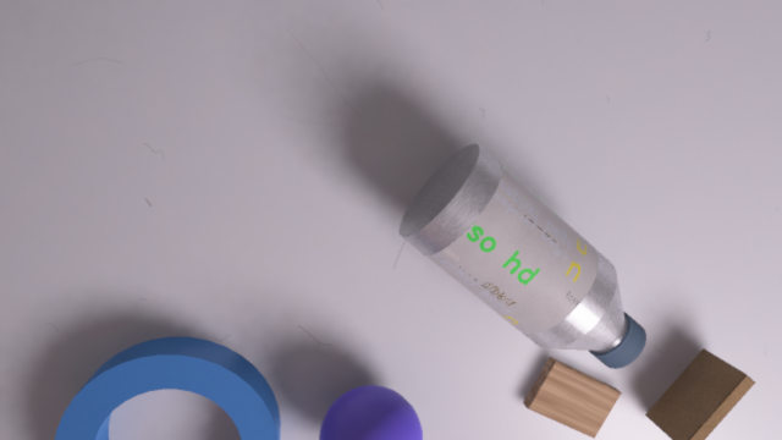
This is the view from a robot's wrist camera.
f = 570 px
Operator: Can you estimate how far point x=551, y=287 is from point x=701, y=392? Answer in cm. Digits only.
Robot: 14.8
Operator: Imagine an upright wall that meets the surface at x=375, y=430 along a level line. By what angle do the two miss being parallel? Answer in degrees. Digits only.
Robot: 51
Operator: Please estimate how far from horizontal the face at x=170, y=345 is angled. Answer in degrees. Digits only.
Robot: 90
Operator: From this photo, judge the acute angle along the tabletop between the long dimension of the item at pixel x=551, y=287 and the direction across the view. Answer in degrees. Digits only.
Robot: 40
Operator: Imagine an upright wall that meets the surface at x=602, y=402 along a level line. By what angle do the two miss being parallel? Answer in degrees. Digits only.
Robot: 90
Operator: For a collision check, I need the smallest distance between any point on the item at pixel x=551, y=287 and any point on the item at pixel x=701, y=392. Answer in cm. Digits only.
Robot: 6.9
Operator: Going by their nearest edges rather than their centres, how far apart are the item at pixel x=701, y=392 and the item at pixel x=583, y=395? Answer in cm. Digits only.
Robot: 2.8
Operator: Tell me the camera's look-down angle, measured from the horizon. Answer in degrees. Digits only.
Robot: 76
